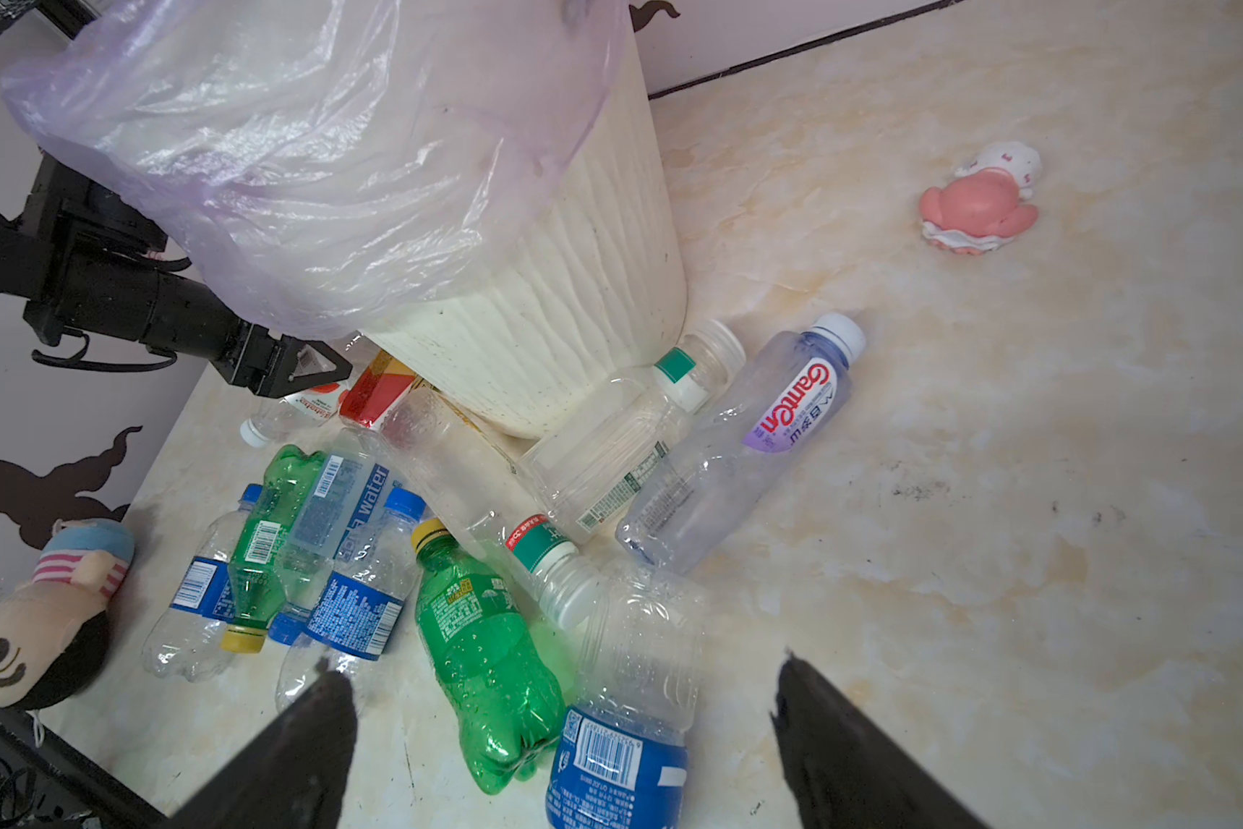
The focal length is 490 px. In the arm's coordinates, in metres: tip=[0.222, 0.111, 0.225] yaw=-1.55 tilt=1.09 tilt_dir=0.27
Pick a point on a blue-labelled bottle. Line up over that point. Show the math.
Blue-labelled bottle: at (618, 766)
Going straight down, the gripper lands at: (739, 734)
Error right in the image ≈ -0.047 m
Error up in the image ≈ -0.014 m
Image right, in the arm's axes = (cos(yaw), sin(yaw)) = (cos(-1.55), sin(-1.55)) = (0.021, -1.000)
Image up, in the arm's axes = (-sin(yaw), cos(yaw)) = (1.000, 0.021)
Move = error right · image right + error up · image up = -0.047 · (0.021, -1.000) + (-0.014) · (1.000, 0.021) = (-0.015, 0.047) m
New position = tip + move = (0.222, 0.111) + (-0.015, 0.047) = (0.207, 0.158) m
Distance to move = √((-0.015)² + 0.047²) = 0.049 m
Lined up already (within 0.02 m)? 0.049 ≥ 0.02, so no
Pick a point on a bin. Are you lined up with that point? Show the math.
Bin: at (550, 315)
Going straight down, the gripper lands at: (739, 734)
Error right in the image ≈ -0.049 m
Error up in the image ≈ 0.184 m
Image right, in the arm's axes = (cos(yaw), sin(yaw)) = (cos(-1.55), sin(-1.55)) = (0.021, -1.000)
Image up, in the arm's axes = (-sin(yaw), cos(yaw)) = (1.000, 0.021)
Move = error right · image right + error up · image up = -0.049 · (0.021, -1.000) + 0.184 · (1.000, 0.021) = (0.183, 0.053) m
New position = tip + move = (0.222, 0.111) + (0.183, 0.053) = (0.405, 0.164) m
Distance to move = √(0.183² + 0.053²) = 0.191 m
Lined up (within 0.02 m)? 0.191 ≥ 0.02, so no
